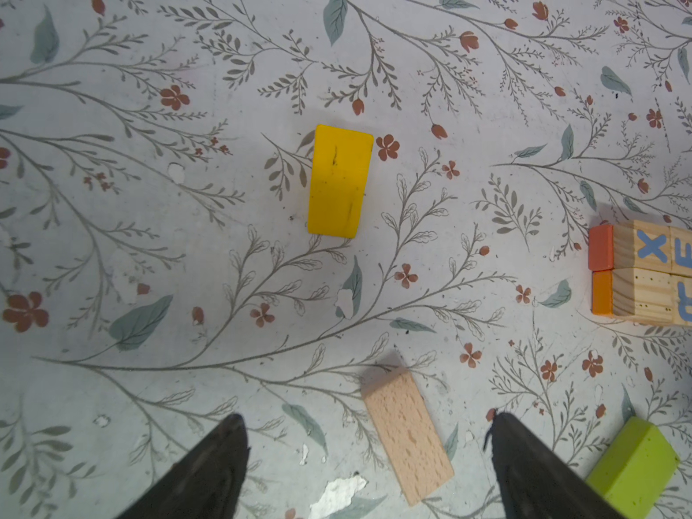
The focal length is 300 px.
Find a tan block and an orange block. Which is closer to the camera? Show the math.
Tan block: pixel (393, 401), depth ≈ 16.1 cm
Orange block: pixel (601, 256), depth ≈ 20.7 cm
Compare the depths: 16.1 < 20.7
Closer: tan block
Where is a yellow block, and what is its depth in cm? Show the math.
Location: (343, 147)
Edge pixels: (330, 235), (345, 130)
Apparent size = √((345 - 330)² + (235 - 130)²) = 106 px
Real size ≈ 5.6 cm
Distance from the camera = focal length · real size / apparent size = 300 · 5.6 / 106 = 15.8 cm
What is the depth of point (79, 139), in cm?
15.9
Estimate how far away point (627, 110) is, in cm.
24.3
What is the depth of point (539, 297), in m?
0.204
